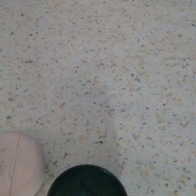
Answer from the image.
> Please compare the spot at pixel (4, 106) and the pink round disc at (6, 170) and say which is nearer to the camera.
pink round disc at (6, 170)
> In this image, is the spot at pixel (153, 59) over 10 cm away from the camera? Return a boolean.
True
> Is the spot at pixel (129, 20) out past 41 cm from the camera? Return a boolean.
False
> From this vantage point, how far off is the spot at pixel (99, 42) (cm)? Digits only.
24.8
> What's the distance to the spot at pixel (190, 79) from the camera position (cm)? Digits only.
22.7
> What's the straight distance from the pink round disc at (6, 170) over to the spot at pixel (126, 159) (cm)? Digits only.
8.1
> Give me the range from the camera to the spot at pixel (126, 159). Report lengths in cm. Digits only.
17.9
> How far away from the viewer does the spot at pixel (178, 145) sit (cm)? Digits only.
18.9
